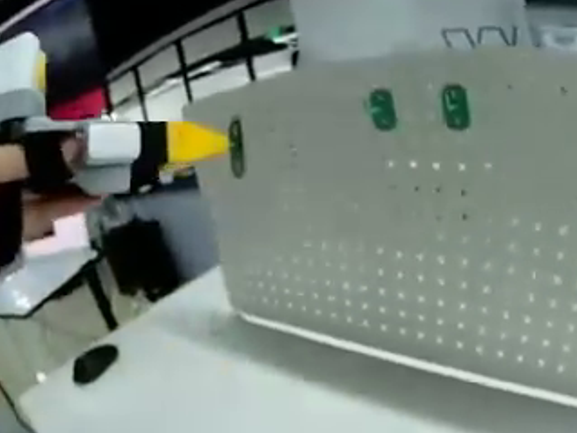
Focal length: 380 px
Prompt: From this vantage point, how far off is pixel x=471, y=323? (Unit: centimetres) Reply in plain English.
Response: Pixel x=471, y=323 sits about 38.6 cm away.

Prompt: What's the z-distance of pixel x=510, y=62 from the camera? (Unit: centimetres) Reply in plain English.
Response: Roughly 28.4 cm.

Prompt: Pixel x=248, y=243 is how far from the camera? (Unit: centimetres) Reply in plain English.
Response: 57.5 cm from the camera.

Prompt: Which of pixel x=413, y=24 and pixel x=236, y=73 is at the greater distance from the camera? Reply in plain English.
Response: Pixel x=236, y=73 is more distant.

